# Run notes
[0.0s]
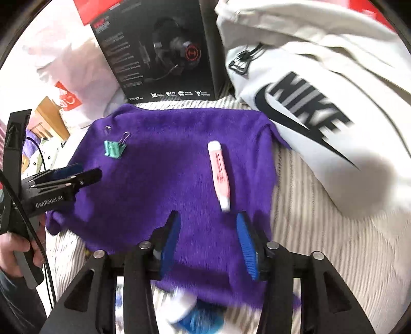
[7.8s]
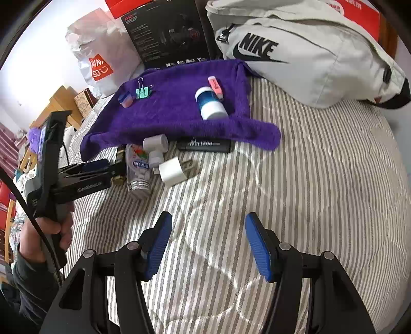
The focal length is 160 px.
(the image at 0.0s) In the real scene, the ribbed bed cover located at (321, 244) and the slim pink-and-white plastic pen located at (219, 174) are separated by 14.4 centimeters, point to point.
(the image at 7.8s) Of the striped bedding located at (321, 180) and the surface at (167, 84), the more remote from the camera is the surface at (167, 84).
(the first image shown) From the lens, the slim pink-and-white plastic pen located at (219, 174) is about 17.3 centimeters away.
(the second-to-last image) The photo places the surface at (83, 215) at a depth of 18.7 centimeters.
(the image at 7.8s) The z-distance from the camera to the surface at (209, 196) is 19.1 centimeters.
